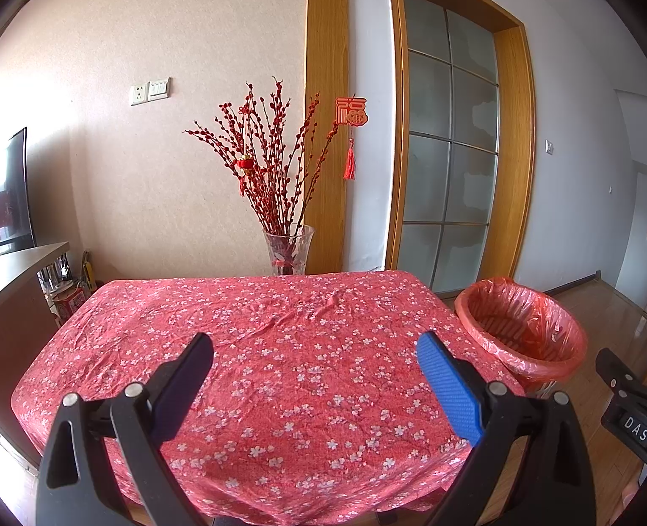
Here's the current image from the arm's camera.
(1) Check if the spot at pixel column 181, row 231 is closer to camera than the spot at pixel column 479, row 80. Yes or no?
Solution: Yes.
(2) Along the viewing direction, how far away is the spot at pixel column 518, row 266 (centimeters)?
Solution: 143.0
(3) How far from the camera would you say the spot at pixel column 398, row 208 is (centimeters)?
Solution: 104.8
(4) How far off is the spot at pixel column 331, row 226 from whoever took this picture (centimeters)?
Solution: 101.7
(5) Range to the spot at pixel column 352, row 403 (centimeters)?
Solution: 24.2
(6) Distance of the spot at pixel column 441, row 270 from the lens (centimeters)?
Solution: 165.0
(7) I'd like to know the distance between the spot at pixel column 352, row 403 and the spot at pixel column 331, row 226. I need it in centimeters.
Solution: 82.7
